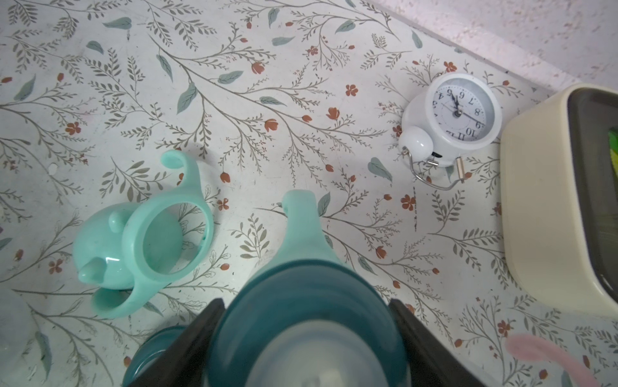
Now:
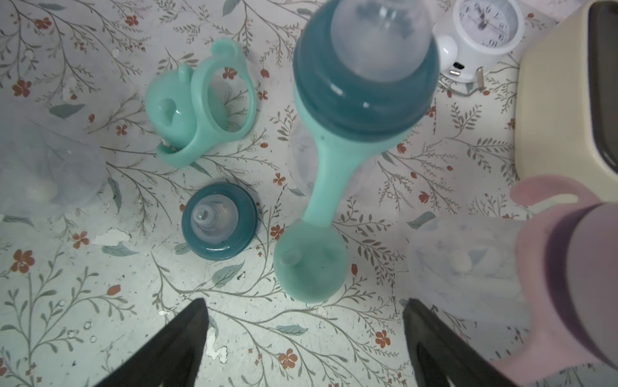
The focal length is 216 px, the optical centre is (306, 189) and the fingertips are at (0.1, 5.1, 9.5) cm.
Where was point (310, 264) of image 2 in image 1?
out of view
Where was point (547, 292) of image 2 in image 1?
out of view
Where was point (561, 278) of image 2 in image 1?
out of view
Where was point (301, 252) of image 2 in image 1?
out of view
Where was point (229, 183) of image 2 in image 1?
[183, 323]
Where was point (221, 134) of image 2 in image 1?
[164, 280]
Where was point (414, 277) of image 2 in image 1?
out of view
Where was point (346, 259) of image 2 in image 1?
out of view
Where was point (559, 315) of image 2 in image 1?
out of view
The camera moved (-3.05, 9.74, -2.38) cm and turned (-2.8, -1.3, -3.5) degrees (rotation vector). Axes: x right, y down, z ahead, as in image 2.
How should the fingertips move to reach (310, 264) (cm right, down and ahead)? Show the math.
Match in image 1: out of view, so can't triangulate
Depth ≈ 16.4 cm
Right of the camera ≈ 0.3 cm
Down from the camera ≈ 5.3 cm
From the fingertips = (right, down, depth) - fingertips = (0.3, 5.3, 16.4) - (0.1, 5.1, 9.5) = (0.2, 0.2, 6.9) cm
Between the fingers? no
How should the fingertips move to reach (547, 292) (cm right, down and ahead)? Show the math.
Match in image 1: out of view, so can't triangulate
Depth ≈ 9.7 cm
Right of the camera ≈ 10.9 cm
Down from the camera ≈ 4.3 cm
From the fingertips = (right, down, depth) - fingertips = (10.9, 4.3, 9.7) - (0.1, 5.1, 9.5) = (10.8, -0.8, 0.2) cm
Between the fingers? no
